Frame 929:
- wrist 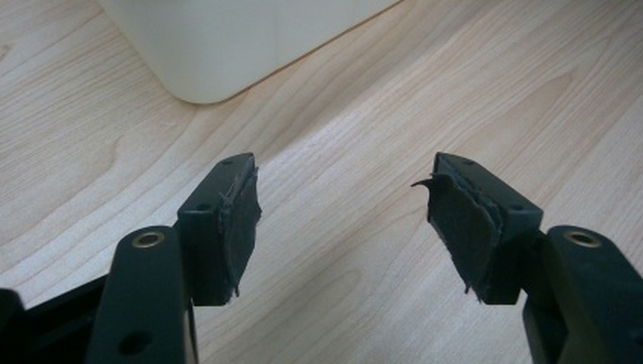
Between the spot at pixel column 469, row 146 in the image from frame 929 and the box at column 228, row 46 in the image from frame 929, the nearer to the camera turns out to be the box at column 228, row 46 in the image from frame 929.
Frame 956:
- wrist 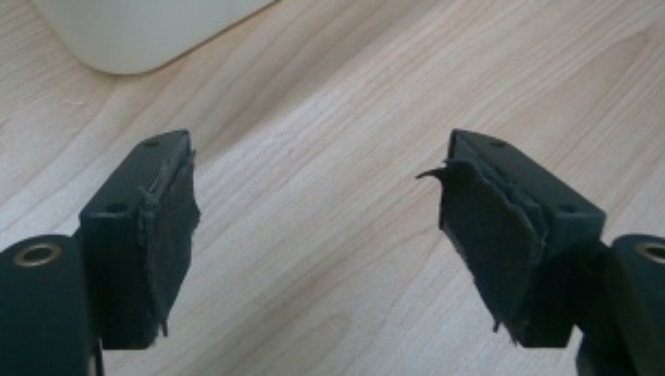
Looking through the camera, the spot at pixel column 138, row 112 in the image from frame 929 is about 7.0 in away.
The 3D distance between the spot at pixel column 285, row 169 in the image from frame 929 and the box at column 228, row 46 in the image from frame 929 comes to 2.5 in.
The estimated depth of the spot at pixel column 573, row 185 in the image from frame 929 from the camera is 7.0 in.
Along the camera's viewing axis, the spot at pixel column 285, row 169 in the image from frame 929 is 6.7 in out.
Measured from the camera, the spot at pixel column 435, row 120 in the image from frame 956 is 7.5 in away.
